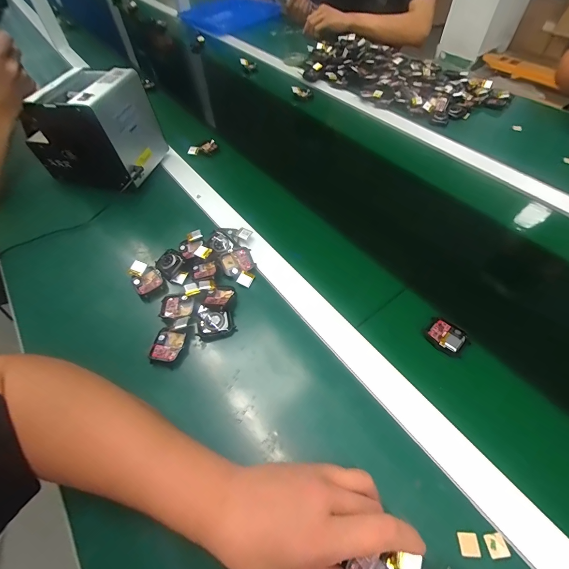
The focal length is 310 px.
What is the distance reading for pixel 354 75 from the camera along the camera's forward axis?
752 mm

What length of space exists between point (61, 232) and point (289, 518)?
53.6 cm

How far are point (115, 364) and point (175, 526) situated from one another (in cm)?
19.9

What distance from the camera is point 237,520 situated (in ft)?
0.73

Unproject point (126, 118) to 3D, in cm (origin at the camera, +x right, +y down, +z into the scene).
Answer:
(-24.6, -25.7, 47.5)

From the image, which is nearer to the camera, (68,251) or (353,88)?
(68,251)

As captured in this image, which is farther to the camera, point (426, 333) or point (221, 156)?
point (221, 156)

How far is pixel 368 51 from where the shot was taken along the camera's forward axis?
0.79m

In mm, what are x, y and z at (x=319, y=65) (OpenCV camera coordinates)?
(89, -556, 778)

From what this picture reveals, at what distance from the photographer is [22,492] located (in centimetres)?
25.8

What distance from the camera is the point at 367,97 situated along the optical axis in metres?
0.71

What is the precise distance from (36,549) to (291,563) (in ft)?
1.68

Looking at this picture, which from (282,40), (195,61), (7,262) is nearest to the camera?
(7,262)

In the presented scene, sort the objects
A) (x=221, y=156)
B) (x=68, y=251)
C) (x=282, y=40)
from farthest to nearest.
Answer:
(x=282, y=40)
(x=221, y=156)
(x=68, y=251)

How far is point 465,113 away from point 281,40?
739 mm

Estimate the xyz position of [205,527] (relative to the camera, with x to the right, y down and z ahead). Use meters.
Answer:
(-0.058, 0.179, 0.226)

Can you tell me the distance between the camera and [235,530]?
0.719 ft

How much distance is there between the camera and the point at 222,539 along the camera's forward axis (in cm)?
22.0

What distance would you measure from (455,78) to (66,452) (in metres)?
1.01

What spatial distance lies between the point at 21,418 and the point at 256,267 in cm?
28.3

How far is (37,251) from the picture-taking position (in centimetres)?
50.3

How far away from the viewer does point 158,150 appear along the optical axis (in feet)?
1.84

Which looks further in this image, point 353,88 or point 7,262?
point 353,88
